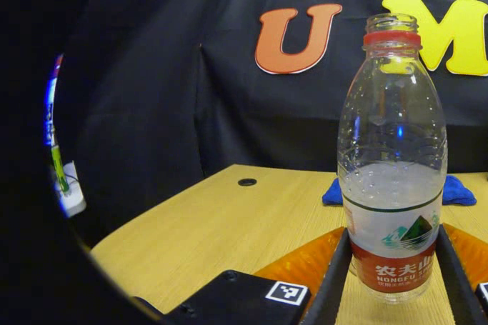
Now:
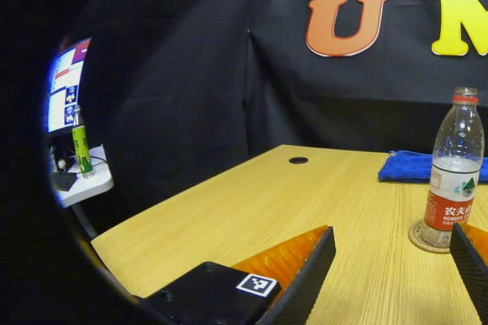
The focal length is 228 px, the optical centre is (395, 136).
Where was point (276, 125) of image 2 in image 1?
[227, 144]
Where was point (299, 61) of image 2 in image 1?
[248, 78]
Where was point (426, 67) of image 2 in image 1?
[373, 84]
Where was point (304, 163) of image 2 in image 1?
[252, 185]
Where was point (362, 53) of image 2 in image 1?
[309, 71]
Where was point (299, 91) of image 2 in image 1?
[247, 109]
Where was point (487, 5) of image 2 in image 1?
[439, 17]
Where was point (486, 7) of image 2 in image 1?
[438, 19]
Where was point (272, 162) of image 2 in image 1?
[223, 184]
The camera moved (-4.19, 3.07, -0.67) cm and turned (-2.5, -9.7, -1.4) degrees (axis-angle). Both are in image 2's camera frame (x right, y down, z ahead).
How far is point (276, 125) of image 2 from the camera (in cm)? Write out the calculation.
In image 1: (227, 144)
Lens distortion: too large to triangulate
Estimated depth: about 72.0 cm
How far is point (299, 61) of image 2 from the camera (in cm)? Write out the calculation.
In image 1: (248, 78)
Lens distortion: too large to triangulate
Estimated depth: about 65.8 cm
